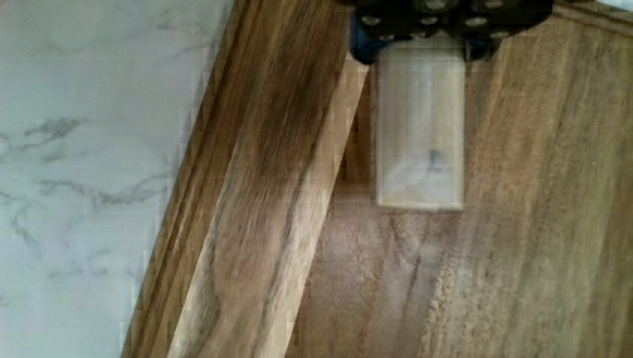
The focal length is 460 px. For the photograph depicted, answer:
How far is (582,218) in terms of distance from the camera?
0.894ft

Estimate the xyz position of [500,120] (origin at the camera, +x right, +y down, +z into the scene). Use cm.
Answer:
(10.7, -3.3, 27.7)

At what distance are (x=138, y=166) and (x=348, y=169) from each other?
0.133 m

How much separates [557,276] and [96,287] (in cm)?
27.6

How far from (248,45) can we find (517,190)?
183 millimetres

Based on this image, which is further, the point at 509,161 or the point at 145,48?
the point at 145,48

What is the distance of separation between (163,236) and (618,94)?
286 millimetres

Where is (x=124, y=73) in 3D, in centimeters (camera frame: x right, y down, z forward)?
(-12.7, -6.4, 29.6)

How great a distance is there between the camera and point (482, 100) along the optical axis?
278 millimetres

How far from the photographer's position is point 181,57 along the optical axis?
0.974ft

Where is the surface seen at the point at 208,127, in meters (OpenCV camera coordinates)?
(-0.069, -0.028, 0.277)

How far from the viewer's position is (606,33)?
282 mm

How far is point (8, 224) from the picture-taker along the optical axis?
11.33 inches

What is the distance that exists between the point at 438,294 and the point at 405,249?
1.25 inches

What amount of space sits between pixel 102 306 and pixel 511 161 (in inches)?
10.34

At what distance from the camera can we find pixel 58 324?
282mm

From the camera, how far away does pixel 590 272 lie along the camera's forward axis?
0.885ft

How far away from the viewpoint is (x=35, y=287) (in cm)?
28.4

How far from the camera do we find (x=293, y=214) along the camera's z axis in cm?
27.3

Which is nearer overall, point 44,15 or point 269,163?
point 269,163
